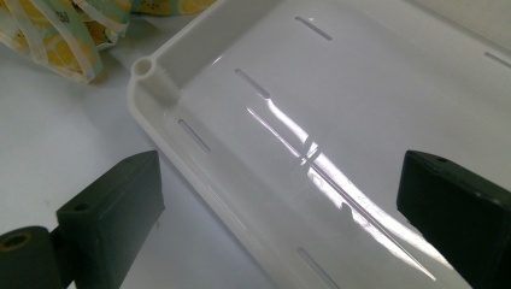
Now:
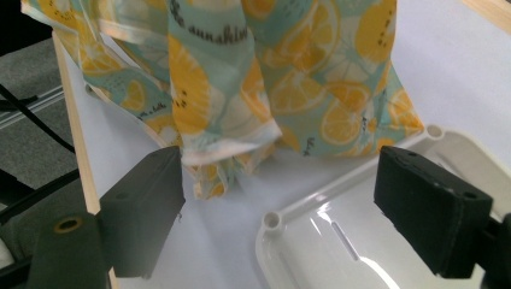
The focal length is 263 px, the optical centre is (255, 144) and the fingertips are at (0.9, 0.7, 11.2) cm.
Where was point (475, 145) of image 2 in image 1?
out of view
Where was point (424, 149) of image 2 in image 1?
out of view
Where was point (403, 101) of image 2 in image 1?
out of view
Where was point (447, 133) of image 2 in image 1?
out of view
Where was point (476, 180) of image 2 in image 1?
out of view
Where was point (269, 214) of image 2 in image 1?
[139, 63]
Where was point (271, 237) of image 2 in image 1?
[164, 103]
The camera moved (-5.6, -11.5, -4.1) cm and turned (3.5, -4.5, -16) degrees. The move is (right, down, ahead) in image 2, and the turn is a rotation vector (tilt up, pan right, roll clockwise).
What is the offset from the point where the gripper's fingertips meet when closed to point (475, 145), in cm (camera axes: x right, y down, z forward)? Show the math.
In image 1: out of view, so can't triangulate
Estimated depth ≈ 21.8 cm
Right of the camera ≈ 18.5 cm
Down from the camera ≈ 0.1 cm
From the fingertips = (right, down, depth) - fingertips = (18.5, 0.1, 21.8) - (0.9, 0.7, 11.2) = (17.6, -0.6, 10.6) cm
Between the fingers? no
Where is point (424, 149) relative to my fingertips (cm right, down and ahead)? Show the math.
In image 1: out of view, so can't triangulate
Estimated depth ≈ 24.0 cm
Right of the camera ≈ 15.6 cm
Down from the camera ≈ 0.5 cm
From the fingertips = (right, down, depth) - fingertips = (15.6, 0.5, 24.0) - (0.9, 0.7, 11.2) = (14.7, -0.2, 12.8) cm
Between the fingers? no
